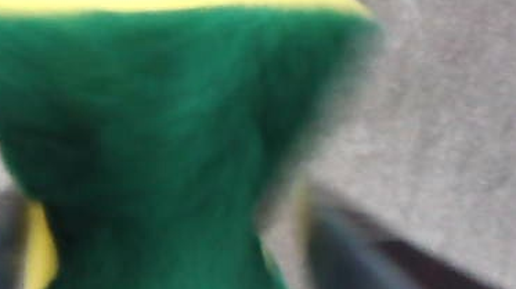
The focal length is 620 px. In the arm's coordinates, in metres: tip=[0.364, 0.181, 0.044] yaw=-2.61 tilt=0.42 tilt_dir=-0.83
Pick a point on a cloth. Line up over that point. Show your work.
Cloth: at (157, 184)
Going straight down, the gripper lands at: (166, 192)
Offset right in the picture ≈ -0.001 m
Offset up in the picture ≈ 0.003 m
Picture right, in the arm's axes = (cos(yaw), sin(yaw)) = (cos(-2.61), sin(-2.61)) = (-0.862, -0.507)
Picture up, in the arm's axes = (-sin(yaw), cos(yaw)) = (0.507, -0.862)
Move = offset right · picture right + offset up · picture up = -0.001 · (-0.862, -0.507) + 0.003 · (0.507, -0.862) = (0.002, -0.002) m
New position = tip + move = (0.364, 0.181) + (0.002, -0.002) = (0.366, 0.179) m
Length of the move = √(0.002² + (-0.002)²) = 0.003 m
Already lined up (within 0.02 m)? 0.003 < 0.02, so yes
